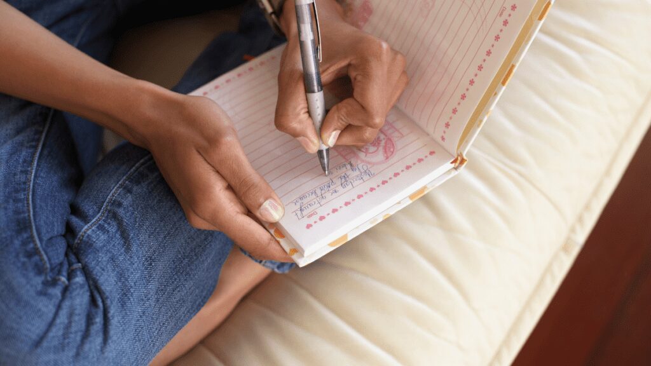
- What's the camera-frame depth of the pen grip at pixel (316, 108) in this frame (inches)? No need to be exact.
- 20 inches
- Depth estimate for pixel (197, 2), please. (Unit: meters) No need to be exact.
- 0.70 meters
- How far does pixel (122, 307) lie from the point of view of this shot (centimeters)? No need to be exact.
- 52 centimeters
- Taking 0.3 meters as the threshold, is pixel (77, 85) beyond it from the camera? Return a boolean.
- true
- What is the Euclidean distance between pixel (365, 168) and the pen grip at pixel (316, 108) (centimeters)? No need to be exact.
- 6 centimeters
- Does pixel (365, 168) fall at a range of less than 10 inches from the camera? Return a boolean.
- false
